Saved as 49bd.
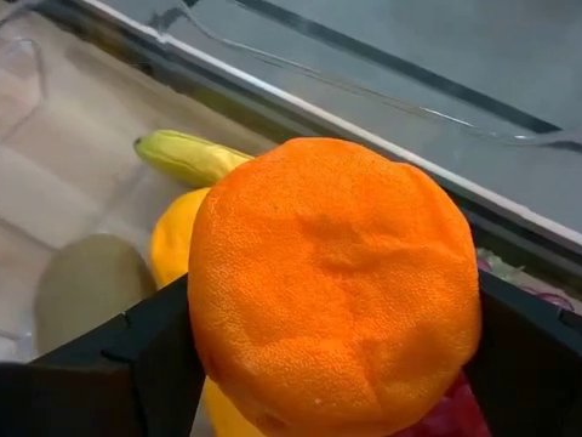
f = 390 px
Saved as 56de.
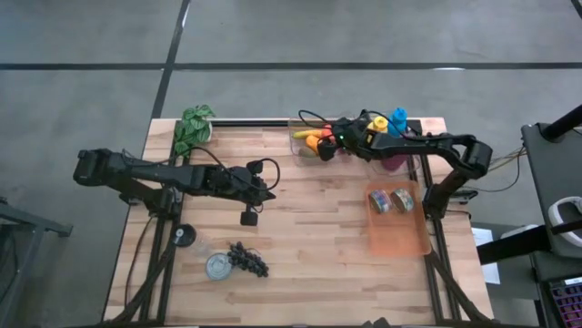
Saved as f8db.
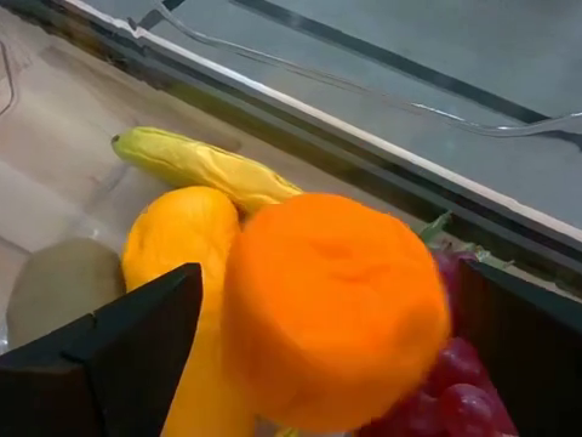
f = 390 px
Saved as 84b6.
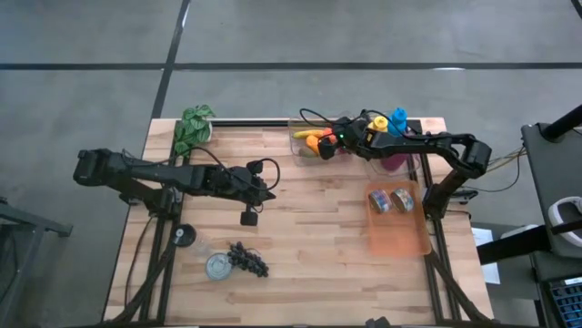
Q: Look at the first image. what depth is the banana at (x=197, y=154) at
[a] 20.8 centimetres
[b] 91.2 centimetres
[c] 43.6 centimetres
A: a
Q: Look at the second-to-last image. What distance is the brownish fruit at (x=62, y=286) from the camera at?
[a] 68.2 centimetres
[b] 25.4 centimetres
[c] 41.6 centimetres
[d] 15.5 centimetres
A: d
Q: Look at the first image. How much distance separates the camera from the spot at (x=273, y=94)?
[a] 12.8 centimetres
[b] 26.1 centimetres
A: b
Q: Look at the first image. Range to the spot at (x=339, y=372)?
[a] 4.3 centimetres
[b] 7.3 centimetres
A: b
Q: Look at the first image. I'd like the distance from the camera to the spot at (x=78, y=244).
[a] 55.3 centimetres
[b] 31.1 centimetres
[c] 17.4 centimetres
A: c
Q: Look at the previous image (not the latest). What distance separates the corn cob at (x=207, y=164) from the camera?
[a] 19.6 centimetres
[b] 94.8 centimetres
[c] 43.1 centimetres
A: a
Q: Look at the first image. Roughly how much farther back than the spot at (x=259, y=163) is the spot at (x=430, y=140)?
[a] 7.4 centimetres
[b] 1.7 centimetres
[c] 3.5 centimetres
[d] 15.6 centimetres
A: d
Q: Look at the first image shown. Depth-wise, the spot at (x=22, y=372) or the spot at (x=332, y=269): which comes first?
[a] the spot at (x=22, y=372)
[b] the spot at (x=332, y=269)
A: a
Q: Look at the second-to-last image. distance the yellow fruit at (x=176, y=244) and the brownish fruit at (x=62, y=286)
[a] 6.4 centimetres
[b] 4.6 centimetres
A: b
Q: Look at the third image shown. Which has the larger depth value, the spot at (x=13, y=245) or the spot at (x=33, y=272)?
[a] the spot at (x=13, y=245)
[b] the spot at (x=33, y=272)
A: a
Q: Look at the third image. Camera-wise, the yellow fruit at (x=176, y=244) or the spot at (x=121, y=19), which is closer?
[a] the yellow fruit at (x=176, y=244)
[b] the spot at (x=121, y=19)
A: a
